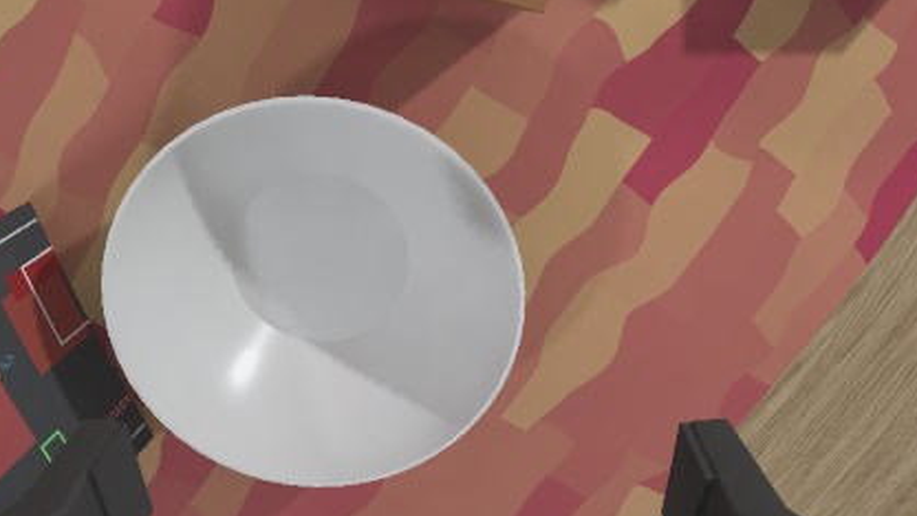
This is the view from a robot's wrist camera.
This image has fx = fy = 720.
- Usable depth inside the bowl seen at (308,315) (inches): 1.5 inches
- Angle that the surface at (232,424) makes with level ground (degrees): 62°
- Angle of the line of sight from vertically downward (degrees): 22°
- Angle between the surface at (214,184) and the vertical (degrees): 43°
